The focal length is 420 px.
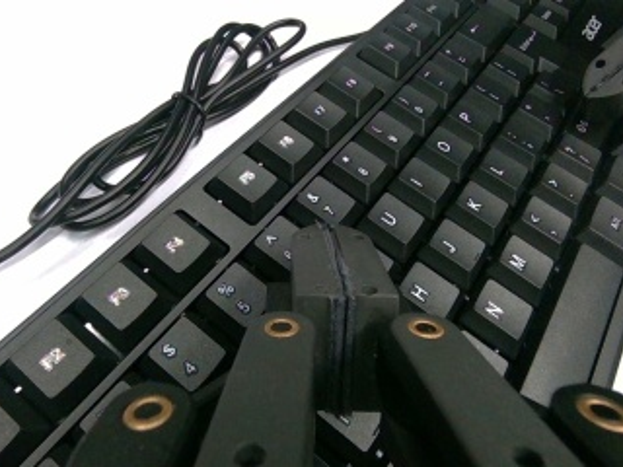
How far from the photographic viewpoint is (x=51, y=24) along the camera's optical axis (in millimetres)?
175

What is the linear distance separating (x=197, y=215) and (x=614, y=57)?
0.511ft

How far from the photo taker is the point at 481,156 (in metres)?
0.152

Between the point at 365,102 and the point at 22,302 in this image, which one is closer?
the point at 22,302

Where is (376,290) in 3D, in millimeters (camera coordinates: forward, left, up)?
(76, -12, -10)

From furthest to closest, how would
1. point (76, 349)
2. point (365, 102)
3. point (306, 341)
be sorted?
point (365, 102), point (76, 349), point (306, 341)

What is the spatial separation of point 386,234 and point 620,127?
0.398ft

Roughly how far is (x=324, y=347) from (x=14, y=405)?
0.226 feet

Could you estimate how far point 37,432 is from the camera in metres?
0.086

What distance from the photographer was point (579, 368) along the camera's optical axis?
0.115 meters

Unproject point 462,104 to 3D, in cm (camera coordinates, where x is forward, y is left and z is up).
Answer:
(15.8, -5.5, 4.8)

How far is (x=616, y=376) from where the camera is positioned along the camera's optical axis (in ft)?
0.393

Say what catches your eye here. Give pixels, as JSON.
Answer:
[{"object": "coiled cable", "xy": [160, 121]}]

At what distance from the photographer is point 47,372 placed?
0.090 meters

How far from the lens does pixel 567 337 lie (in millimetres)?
119

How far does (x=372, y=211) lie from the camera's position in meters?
0.127

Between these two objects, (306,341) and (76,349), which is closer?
(306,341)

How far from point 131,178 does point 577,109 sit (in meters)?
0.169
